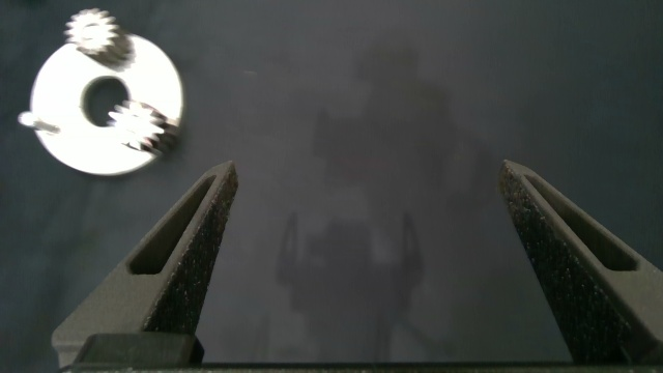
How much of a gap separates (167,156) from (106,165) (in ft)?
0.180

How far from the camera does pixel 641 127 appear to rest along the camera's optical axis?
12.32 inches

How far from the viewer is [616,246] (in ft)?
0.276

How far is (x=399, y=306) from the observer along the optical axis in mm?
304

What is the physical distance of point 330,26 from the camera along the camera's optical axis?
32.3 centimetres

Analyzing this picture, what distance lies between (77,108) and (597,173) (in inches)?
19.28

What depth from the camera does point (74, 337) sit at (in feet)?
0.211

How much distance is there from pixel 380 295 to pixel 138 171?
0.254 meters

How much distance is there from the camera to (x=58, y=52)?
12.48 inches

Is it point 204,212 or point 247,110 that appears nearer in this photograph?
point 204,212

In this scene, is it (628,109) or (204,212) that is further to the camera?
(628,109)

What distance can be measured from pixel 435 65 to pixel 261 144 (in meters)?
0.181

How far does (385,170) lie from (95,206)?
27.4 cm

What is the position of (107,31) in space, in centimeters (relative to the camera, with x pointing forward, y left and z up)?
(28.9, 19.9, 13.5)

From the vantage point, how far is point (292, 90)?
1.047 feet

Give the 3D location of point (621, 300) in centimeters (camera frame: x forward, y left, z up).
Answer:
(7.0, -6.0, -2.4)

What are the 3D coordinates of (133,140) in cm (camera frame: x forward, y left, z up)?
(28.3, 17.2, 3.9)

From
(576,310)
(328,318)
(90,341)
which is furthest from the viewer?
(328,318)

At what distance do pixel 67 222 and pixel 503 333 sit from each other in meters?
0.415

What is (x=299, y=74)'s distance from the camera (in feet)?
1.051

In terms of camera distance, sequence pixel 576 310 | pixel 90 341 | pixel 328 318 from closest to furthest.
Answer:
pixel 90 341 < pixel 576 310 < pixel 328 318

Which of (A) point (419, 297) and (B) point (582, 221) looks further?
(A) point (419, 297)

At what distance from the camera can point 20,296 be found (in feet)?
1.012
